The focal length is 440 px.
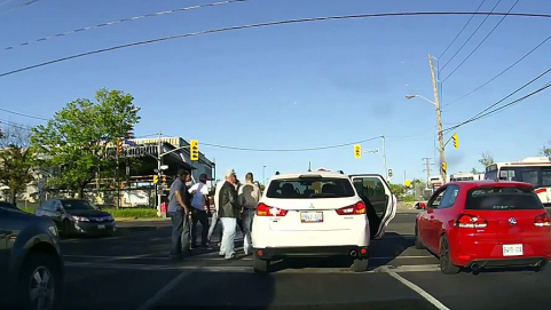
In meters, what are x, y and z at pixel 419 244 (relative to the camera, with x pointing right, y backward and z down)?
(3.53, -10.66, 2.19)

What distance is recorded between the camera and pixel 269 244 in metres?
7.25

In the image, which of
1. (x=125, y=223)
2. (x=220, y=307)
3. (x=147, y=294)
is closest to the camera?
(x=220, y=307)

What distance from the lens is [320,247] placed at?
7120 mm

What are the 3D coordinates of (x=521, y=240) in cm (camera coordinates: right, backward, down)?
(406, -711, 142)

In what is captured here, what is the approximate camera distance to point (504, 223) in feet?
23.4

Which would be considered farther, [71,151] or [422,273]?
[71,151]

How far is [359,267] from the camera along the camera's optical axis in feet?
25.0

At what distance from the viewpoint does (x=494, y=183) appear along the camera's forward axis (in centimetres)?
773

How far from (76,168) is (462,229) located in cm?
3757

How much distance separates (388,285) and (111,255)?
7295 millimetres

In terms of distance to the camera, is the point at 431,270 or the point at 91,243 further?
the point at 91,243

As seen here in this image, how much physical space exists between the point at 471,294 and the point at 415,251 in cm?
494

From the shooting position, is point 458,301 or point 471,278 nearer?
point 458,301

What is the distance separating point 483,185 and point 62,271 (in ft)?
21.8

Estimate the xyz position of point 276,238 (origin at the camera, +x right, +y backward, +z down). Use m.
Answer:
(0.02, -7.22, 1.37)

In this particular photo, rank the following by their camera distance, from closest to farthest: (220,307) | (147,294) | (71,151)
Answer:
(220,307)
(147,294)
(71,151)

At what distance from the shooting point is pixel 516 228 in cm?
714

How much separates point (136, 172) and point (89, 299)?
4368 centimetres

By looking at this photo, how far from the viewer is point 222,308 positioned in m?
5.14

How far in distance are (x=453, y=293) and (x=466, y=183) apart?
8.81 feet

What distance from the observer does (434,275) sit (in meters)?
7.52

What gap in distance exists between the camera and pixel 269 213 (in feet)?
24.1
